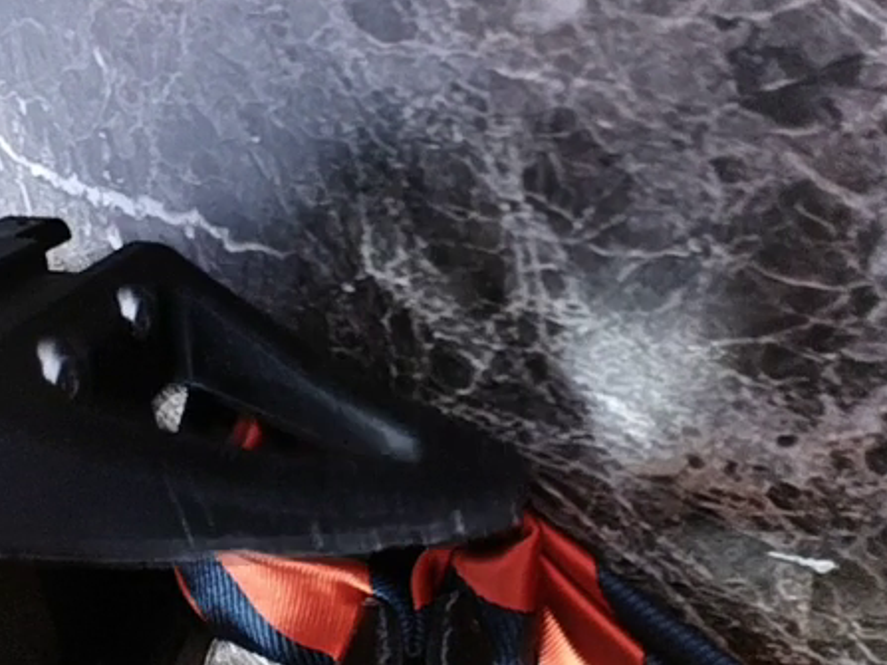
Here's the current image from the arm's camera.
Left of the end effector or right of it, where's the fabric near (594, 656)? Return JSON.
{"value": "right"}
